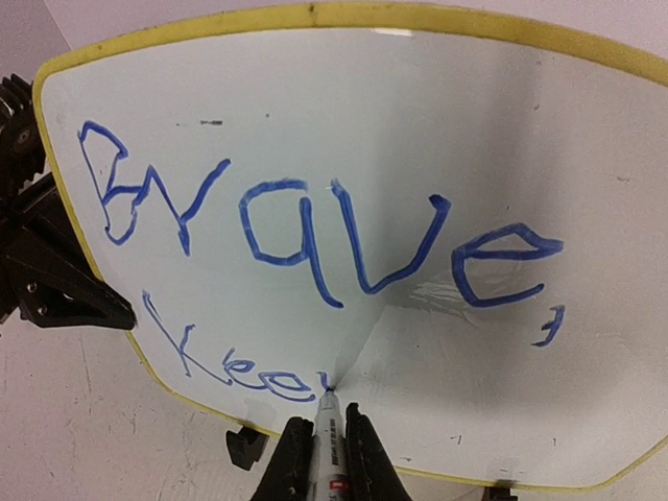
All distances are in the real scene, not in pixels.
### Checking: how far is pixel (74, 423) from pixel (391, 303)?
~30.4cm

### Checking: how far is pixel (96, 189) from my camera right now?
Estimated at 12.0cm.

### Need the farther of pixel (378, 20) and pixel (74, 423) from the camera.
Pixel (74, 423) is the more distant one.

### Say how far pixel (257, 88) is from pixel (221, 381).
About 15.1cm apart.

